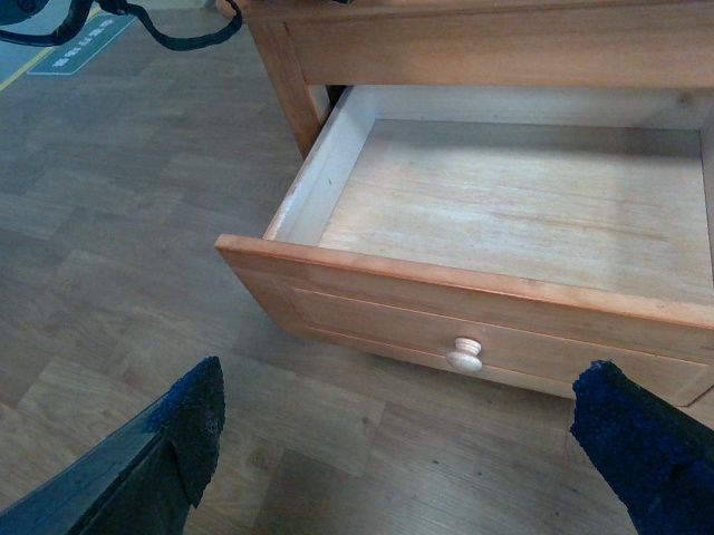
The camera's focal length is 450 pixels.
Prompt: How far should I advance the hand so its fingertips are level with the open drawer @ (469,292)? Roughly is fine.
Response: 15 cm

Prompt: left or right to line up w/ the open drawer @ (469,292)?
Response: right

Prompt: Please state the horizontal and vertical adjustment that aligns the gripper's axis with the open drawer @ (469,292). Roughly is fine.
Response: right by 6 cm; down by 7 cm

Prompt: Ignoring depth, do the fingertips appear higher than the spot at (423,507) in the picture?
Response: yes

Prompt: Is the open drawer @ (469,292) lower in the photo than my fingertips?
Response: no

